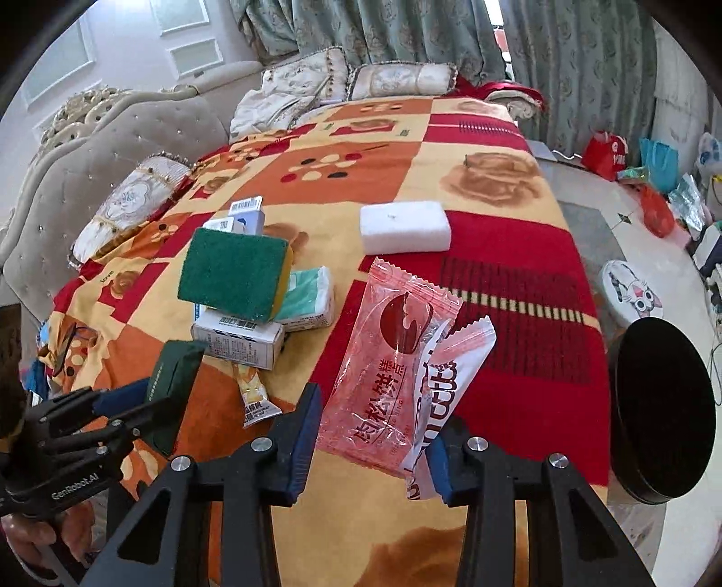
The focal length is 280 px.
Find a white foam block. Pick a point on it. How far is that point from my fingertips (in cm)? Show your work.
Where the fingertips would meet: at (365, 398), depth: about 12.9 cm
White foam block: at (404, 226), depth: about 25.2 cm
Ahead = object depth - fingertip depth = 25.2 - 12.9 = 12.3 cm
Right of the fingertips: about 3.8 cm
Down from the fingertips: about -12.6 cm
Straight-line distance = sqrt(ahead^2 + right^2 + down^2) = sqrt(12.3^2 + 3.8^2 + (-12.6)^2) = 18.0 cm
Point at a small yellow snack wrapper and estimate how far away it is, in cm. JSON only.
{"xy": [257, 398], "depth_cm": 19.1}
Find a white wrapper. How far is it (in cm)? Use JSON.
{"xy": [445, 389], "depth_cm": 8.7}
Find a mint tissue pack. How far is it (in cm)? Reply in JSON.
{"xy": [309, 298], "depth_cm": 22.7}
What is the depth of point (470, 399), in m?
0.178
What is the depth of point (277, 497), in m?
0.064
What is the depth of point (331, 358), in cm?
21.6
